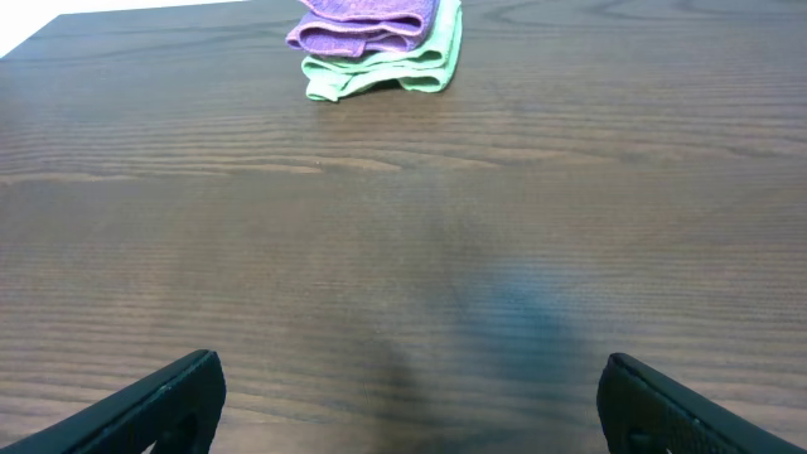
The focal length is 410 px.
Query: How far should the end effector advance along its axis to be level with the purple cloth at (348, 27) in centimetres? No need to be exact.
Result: 31 centimetres.
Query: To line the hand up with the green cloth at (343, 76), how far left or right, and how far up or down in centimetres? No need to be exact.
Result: 6 centimetres to the left; 3 centimetres up.
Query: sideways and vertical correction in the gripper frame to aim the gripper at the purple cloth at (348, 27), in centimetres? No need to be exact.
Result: 5 centimetres to the left; 7 centimetres up.
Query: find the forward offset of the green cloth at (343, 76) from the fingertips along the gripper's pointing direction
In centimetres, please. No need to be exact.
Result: 32 centimetres.
